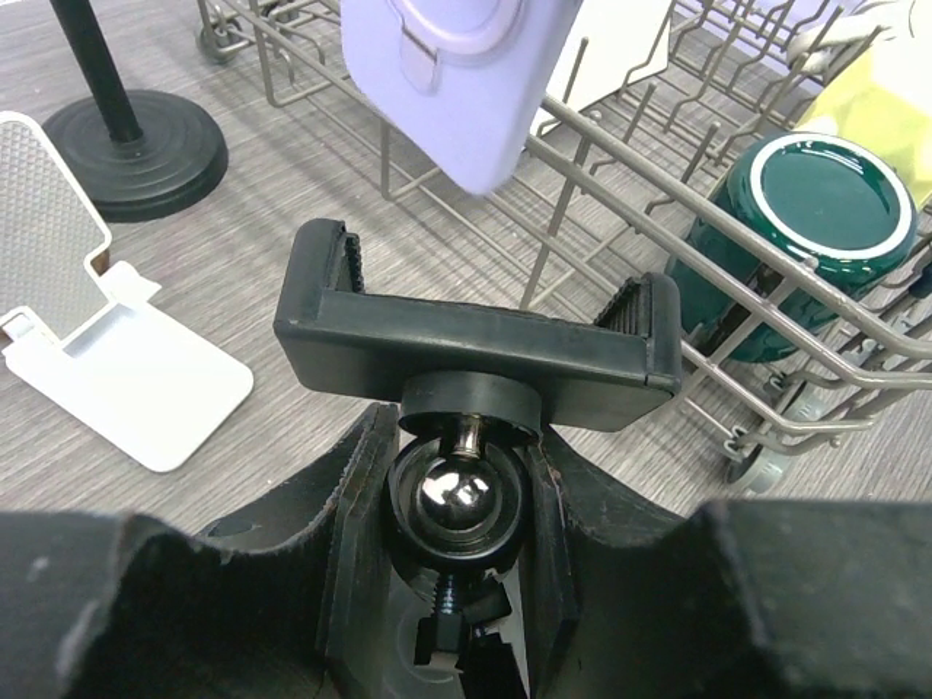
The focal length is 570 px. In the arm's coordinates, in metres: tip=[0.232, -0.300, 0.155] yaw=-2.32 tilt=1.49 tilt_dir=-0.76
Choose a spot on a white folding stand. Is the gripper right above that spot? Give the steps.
White folding stand: at (121, 364)
Where the gripper would land: (418, 564)
Gap right in the image ≈ -0.154 m
Gap up in the image ≈ 0.088 m
Image right, in the arm's axes = (cos(yaw), sin(yaw)) = (cos(-2.32), sin(-2.32)) = (-0.681, -0.732)
Image up, in the arm's axes = (-sin(yaw), cos(yaw)) = (0.732, -0.681)
Move = gap right × image right + gap up × image up = -0.154 × (-0.681, -0.732) + 0.088 × (0.732, -0.681) = (0.169, 0.053) m
Target = tip + move = (0.232, -0.300) + (0.169, 0.053) = (0.401, -0.247) m
Length of the move = √(0.169² + 0.053²) = 0.177 m
Lined up (within 0.02 m)? 0.177 ≥ 0.02, so no
